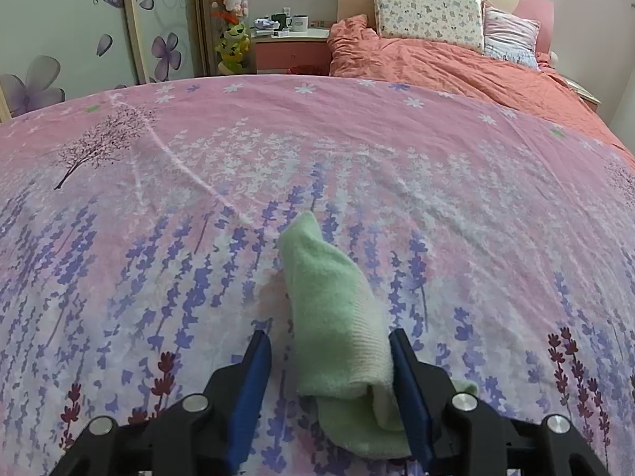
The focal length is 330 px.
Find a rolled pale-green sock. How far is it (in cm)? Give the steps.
Position in the image: (331, 312)
Endpoints: (292, 345), (387, 328)
Apparent size = √((387 - 292)² + (345 - 328)²) = 97 px
True size ≈ 3.1 cm
Depth = focal length × true size / apparent size = 330 × 3.1 / 97 = 10.5 cm
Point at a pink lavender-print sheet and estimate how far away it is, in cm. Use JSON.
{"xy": [144, 248], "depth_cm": 15.5}
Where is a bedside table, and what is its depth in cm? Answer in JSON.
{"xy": [288, 45], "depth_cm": 145.6}
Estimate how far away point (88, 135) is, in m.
0.239
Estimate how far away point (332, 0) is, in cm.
149.0
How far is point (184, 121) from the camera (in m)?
0.244
